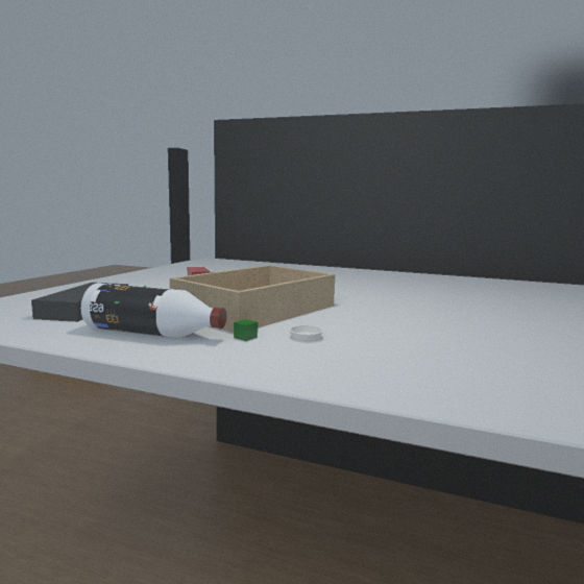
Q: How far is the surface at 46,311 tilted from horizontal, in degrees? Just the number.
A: 90
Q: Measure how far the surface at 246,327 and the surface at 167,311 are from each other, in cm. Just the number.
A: 11.2
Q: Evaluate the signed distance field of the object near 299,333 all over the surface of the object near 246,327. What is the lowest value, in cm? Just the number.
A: 4.7
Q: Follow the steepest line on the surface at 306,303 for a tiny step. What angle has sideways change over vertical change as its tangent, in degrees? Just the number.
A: 0
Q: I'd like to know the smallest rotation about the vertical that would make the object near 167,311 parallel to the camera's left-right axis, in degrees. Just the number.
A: 16
